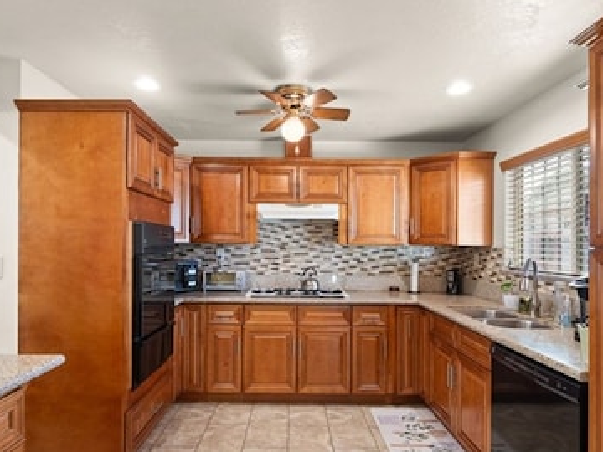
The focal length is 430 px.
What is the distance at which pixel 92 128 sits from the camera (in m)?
2.45

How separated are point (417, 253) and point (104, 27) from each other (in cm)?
343

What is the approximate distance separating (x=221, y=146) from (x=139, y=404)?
2.69 m

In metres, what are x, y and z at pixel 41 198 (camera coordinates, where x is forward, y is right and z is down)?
(2.46, -1.49, -0.16)

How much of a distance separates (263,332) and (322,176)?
1.56 m

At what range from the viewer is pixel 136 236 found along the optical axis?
8.47 ft

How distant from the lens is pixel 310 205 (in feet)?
13.5

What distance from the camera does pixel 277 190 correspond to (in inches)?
163

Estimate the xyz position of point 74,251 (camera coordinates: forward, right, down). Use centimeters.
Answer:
(244, -130, 15)

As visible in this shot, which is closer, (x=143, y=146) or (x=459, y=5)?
(x=459, y=5)

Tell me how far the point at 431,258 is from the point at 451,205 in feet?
2.67

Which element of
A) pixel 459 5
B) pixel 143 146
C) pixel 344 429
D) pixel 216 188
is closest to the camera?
pixel 459 5

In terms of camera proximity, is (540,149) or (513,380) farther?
(540,149)

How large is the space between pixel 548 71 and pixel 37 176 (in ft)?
10.3

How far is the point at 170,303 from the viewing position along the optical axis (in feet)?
10.5

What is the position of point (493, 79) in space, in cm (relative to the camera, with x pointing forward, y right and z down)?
(287, 126, -96)

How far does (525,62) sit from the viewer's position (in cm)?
259

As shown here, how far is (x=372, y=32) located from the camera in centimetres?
225

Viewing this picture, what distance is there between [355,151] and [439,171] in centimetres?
95

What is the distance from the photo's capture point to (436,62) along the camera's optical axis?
2.62 meters

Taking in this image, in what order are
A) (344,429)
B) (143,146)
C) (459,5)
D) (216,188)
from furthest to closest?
(216,188) > (344,429) > (143,146) > (459,5)

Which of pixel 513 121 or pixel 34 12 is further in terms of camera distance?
pixel 513 121

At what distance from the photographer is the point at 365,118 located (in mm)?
3731
